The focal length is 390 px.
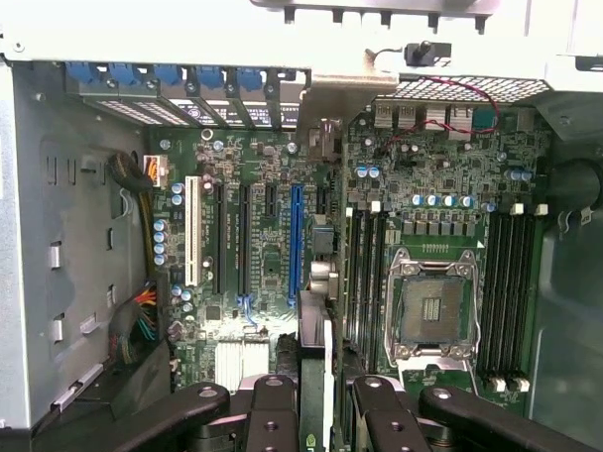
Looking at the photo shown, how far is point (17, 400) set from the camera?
17.5 cm

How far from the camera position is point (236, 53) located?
15.8 centimetres

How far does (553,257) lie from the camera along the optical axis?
0.315 m

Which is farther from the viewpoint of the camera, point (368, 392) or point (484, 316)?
point (484, 316)

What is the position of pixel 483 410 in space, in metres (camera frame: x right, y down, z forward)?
(0.043, 0.044, 0.091)

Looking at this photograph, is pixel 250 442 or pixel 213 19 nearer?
pixel 250 442

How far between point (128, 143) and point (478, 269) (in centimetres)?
29.3

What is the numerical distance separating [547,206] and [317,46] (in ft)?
0.855

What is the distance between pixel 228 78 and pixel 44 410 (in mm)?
188

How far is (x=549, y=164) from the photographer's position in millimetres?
319

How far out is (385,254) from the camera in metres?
0.323

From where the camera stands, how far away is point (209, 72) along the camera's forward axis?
0.613 ft

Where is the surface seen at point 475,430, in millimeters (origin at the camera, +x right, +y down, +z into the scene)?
(40, 47, 89)

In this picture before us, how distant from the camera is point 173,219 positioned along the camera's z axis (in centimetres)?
31.2

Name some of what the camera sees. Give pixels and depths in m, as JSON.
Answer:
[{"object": "motherboard", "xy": [260, 227], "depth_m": 0.317}, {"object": "gpu", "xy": [314, 361], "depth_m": 0.125}]

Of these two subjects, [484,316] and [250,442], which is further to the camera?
[484,316]

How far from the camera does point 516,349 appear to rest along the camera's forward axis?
330mm

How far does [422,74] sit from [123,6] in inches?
10.72
